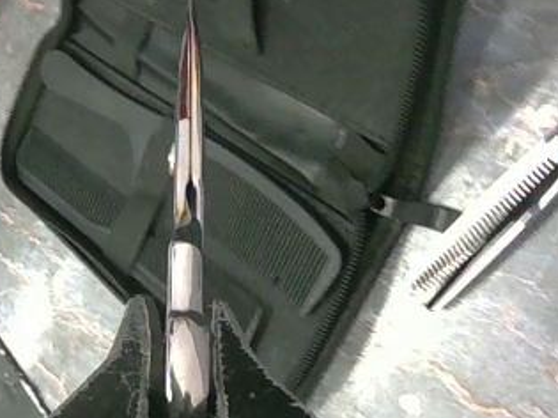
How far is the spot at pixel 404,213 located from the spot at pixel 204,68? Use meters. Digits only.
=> 0.107
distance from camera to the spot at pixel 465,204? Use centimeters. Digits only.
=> 23.4
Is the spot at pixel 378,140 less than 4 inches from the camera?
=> no
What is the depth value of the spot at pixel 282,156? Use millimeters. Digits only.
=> 264
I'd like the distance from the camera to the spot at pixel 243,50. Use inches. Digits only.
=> 10.6
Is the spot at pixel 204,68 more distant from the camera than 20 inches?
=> no
